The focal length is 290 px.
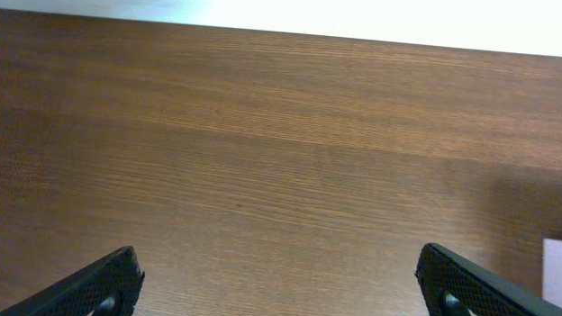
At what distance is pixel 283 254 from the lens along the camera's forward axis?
1.188ft

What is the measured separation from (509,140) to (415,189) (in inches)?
5.27

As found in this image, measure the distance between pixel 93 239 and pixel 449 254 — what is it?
42.6 centimetres

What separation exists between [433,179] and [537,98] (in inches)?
6.75

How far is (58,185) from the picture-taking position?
0.396m

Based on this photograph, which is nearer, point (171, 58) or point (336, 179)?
point (336, 179)

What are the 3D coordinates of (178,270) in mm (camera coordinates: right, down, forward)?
(-128, 141, 367)

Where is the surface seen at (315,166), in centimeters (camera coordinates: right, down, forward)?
(4.4, 1.0, 37.6)

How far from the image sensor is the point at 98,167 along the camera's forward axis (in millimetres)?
395

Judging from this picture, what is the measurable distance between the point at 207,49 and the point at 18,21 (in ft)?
0.985

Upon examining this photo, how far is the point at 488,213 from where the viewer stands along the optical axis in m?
0.351

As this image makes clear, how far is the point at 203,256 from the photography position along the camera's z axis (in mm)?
368

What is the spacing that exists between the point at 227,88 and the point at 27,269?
353mm

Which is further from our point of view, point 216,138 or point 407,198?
point 216,138

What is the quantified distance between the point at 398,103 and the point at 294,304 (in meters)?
0.285

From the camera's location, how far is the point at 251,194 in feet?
1.234

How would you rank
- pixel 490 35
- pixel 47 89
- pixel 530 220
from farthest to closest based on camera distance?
pixel 47 89 > pixel 490 35 > pixel 530 220

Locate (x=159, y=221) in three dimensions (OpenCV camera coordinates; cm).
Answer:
(-15.7, 8.2, 37.8)

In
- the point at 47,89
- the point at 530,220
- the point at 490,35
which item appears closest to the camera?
the point at 530,220

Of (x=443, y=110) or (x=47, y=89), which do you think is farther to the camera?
(x=47, y=89)

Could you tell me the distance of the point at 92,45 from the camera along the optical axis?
0.426 m

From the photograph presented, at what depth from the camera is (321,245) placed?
1.183 feet

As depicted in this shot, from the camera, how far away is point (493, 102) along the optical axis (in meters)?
0.371
